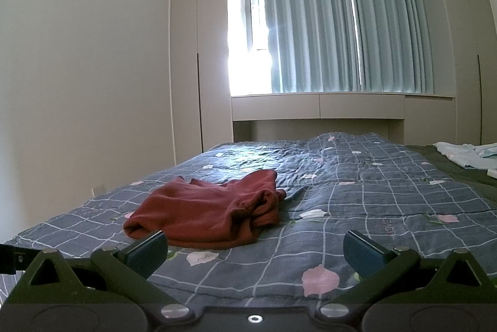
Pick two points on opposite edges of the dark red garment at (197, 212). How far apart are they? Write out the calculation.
Actual size: about 24.3 cm
Edges: (128, 218), (278, 206)
Size in the image = sqrt((278 - 128)^2 + (218 - 206)^2) = 150 px
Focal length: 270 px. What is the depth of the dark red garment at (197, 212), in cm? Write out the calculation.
Depth = focal length * actual size / size in the image = 270 * 24.3 / 150 = 43.7 cm
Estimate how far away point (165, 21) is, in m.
2.054
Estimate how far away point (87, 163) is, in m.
1.375
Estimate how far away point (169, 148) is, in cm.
223.7
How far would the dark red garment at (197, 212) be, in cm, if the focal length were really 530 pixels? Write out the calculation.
Depth = focal length * actual size / size in the image = 530 * 24.3 / 150 = 85.9 cm
